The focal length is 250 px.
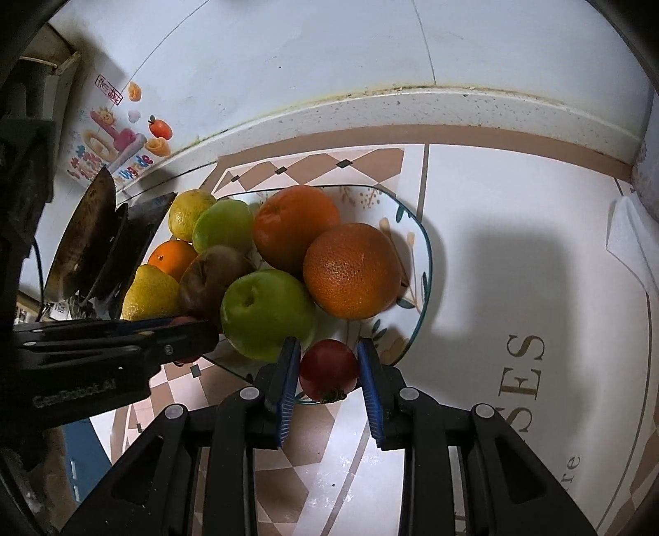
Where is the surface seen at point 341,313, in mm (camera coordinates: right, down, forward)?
(7, 17, 133)

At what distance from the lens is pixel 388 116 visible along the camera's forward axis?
0.230 meters

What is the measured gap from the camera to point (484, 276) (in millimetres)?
147

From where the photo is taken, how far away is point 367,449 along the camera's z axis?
0.429 feet

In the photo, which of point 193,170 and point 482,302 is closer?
point 482,302

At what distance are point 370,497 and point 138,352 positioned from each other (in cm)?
15.3

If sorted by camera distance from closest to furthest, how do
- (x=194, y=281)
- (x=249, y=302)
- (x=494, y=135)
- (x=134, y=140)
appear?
1. (x=249, y=302)
2. (x=194, y=281)
3. (x=494, y=135)
4. (x=134, y=140)

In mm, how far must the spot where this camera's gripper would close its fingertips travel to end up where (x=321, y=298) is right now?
27

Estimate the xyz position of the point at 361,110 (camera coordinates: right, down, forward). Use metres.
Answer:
(0.037, -0.186, 0.233)

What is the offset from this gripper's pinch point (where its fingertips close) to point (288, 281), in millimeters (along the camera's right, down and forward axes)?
(-22, -36, 4)

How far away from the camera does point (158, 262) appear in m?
0.206

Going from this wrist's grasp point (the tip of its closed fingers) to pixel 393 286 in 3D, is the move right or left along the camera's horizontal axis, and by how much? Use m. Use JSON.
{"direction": "right", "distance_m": 0.033}

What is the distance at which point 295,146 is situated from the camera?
29.1cm

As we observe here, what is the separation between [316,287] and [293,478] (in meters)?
0.136

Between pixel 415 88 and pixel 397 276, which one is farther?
pixel 415 88

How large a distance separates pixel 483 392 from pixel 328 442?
0.102 meters

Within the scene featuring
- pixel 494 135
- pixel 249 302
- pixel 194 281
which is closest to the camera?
pixel 249 302

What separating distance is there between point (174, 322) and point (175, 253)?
4.09 inches

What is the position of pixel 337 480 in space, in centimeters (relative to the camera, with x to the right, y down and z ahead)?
(0.7, 13.0, 12.7)

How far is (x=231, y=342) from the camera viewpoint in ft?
0.432

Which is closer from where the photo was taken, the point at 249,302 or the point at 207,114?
the point at 249,302

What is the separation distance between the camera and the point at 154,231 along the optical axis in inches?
14.72

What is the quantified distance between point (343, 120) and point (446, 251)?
19.8 cm

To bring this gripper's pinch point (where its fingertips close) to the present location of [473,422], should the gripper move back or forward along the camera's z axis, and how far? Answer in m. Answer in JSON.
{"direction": "back", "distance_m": 0.068}

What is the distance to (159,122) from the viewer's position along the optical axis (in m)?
0.312

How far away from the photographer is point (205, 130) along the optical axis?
32.7 centimetres

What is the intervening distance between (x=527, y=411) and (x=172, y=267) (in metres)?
0.298
